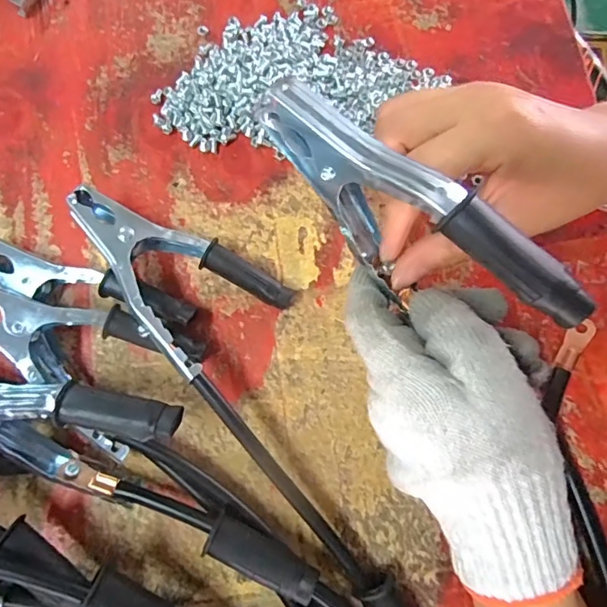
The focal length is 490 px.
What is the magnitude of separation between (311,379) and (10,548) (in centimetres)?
18.1

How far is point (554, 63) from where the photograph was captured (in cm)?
35.9

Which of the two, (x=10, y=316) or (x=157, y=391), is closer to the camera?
(x=10, y=316)

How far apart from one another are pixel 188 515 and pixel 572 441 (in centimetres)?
22.8

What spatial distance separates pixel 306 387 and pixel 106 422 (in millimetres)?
120

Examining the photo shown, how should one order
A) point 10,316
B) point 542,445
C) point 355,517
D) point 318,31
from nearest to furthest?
point 542,445
point 10,316
point 355,517
point 318,31

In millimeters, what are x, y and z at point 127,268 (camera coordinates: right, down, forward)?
(-103, -21, 279)

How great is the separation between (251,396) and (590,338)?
0.21 metres

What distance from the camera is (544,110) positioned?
0.680 ft

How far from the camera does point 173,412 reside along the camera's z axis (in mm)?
251

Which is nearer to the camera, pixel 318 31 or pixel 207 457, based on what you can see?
pixel 207 457

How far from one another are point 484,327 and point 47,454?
244mm

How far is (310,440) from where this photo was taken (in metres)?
0.31

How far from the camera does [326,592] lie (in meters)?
0.27

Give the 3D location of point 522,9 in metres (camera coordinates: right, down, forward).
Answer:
(0.165, -0.224, 0.367)

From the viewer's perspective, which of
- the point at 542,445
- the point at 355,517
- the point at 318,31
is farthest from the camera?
the point at 318,31

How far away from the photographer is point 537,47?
36.1 cm

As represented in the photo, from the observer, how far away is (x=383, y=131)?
216mm

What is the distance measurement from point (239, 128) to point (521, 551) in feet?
0.92

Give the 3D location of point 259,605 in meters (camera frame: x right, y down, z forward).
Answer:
(-0.026, 0.169, 0.291)

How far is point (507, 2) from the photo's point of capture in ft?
1.21

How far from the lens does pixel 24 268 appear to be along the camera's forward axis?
29.5 centimetres

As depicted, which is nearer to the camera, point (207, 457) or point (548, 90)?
point (207, 457)
